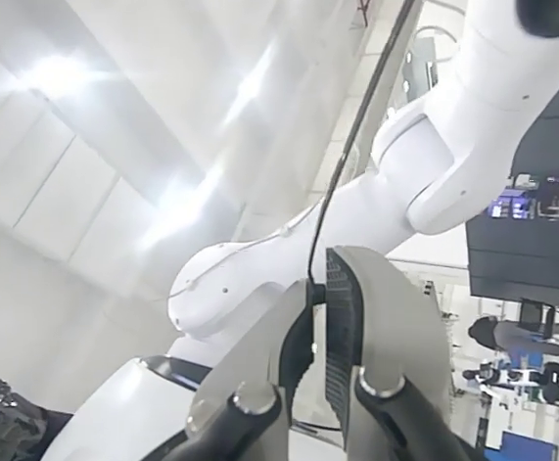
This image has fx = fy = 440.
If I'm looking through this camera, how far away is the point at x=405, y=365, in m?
The camera is 0.089 m from the point at x=405, y=365.
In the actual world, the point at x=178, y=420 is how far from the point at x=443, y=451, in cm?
Estimated: 34.8 cm.
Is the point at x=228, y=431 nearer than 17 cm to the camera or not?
Yep.
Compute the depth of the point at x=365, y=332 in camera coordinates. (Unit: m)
Around 0.096 m.
